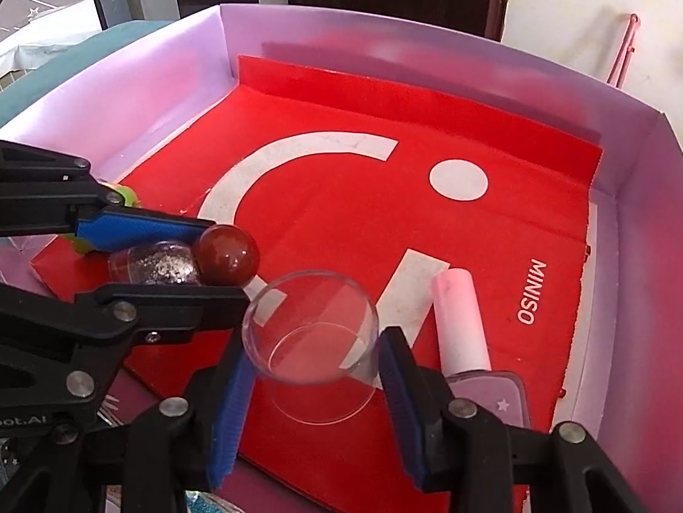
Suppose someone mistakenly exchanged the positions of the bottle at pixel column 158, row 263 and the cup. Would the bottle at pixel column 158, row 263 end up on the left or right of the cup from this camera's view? Right.
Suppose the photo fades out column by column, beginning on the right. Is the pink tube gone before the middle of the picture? Yes.
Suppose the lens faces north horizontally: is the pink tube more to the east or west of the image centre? East.
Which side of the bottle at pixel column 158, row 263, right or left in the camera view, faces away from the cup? Left.
